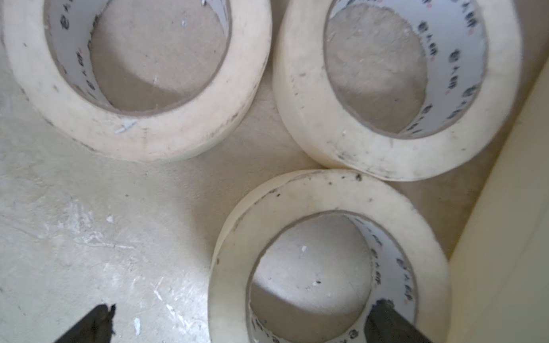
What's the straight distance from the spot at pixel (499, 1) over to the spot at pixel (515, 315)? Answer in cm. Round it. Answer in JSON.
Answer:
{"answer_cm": 13}
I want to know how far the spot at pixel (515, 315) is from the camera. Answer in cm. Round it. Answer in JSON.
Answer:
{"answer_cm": 11}
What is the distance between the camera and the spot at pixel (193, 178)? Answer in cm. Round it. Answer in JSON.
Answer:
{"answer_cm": 15}
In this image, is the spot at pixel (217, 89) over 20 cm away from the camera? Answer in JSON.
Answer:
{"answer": false}
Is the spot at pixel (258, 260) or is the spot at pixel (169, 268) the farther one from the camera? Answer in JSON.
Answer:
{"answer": "spot at pixel (169, 268)"}
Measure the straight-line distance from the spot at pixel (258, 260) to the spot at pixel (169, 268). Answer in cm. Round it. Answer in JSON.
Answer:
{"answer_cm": 6}
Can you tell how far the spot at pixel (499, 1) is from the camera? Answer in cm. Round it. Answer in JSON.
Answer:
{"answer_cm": 14}
